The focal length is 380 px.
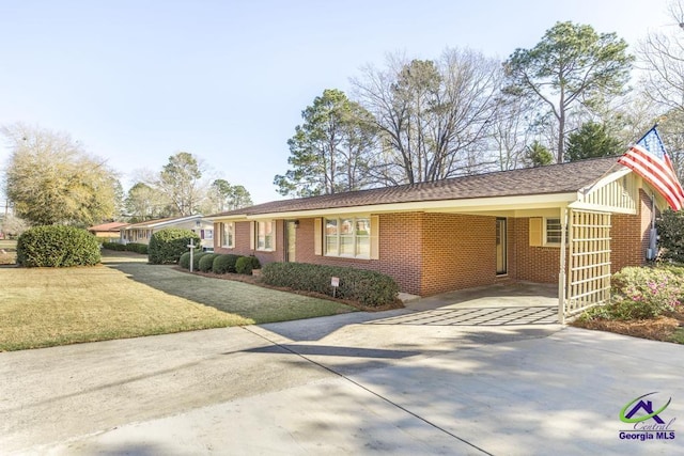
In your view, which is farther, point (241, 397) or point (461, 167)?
point (461, 167)

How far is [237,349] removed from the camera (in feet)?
18.5

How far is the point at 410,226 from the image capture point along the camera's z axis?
10.2 meters

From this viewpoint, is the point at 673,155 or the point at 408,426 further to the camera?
the point at 673,155

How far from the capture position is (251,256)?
17.0m

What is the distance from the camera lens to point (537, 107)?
82.6 feet

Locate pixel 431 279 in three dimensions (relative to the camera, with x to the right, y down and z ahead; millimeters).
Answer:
(2398, 1378, 10125)

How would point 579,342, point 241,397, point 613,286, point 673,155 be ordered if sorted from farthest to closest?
point 673,155 > point 613,286 > point 579,342 > point 241,397

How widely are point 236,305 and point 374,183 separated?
67.0 ft

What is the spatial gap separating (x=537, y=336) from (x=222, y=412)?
16.8ft

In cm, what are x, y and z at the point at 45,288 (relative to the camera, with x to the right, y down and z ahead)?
(-949, 195, 1206)

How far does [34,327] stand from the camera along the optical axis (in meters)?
6.91

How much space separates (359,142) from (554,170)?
20.3 metres

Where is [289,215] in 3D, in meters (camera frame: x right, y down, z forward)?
(-1.96, -0.48, 13.99)

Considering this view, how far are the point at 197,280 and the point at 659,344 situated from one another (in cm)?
1361

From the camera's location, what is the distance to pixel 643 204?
1011cm

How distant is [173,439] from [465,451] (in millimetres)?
2341

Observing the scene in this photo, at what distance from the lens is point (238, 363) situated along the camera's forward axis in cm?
499

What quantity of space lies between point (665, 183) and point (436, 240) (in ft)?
17.8

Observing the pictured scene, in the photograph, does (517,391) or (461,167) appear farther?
(461,167)

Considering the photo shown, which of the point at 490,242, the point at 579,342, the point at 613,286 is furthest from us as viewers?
the point at 490,242

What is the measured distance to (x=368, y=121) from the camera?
87.3 ft

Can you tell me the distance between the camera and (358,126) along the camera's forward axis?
1095 inches
